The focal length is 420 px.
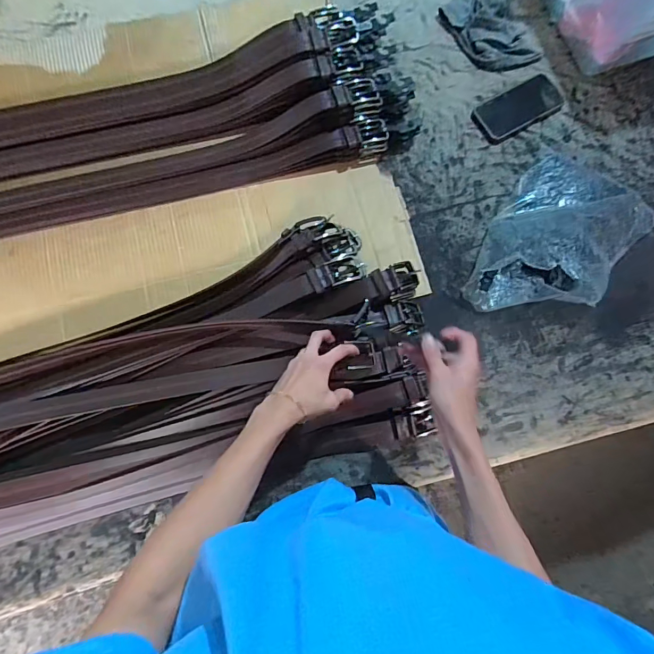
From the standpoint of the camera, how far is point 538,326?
0.714 meters

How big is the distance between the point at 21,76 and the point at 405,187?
747 millimetres

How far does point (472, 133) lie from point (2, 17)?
3.044 feet

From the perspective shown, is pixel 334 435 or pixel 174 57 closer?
pixel 334 435

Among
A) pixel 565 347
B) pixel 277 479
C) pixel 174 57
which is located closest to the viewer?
pixel 277 479

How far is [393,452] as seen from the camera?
66.8cm

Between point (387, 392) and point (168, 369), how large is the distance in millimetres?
352

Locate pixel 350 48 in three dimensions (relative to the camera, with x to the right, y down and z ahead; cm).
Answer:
(4.0, -47.7, 72.3)

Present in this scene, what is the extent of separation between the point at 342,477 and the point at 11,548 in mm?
500

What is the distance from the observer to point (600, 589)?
136.6 centimetres

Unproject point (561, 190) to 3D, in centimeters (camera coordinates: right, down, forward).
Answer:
(40.0, -23.2, 71.8)

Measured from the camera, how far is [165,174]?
75.8cm

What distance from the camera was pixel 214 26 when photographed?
806mm

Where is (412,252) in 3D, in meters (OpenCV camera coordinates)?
(0.147, -0.128, 0.728)

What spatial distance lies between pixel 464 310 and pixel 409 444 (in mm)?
241

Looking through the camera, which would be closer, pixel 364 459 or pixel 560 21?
pixel 364 459

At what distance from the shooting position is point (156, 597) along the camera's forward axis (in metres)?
0.327

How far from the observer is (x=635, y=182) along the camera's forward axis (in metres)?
0.767

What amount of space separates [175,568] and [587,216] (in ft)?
2.384

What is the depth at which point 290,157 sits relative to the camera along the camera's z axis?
28.88 inches

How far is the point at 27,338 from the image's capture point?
688 mm

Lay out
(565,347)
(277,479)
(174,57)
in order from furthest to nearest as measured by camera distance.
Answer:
(174,57), (565,347), (277,479)

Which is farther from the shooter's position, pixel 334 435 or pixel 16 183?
pixel 16 183
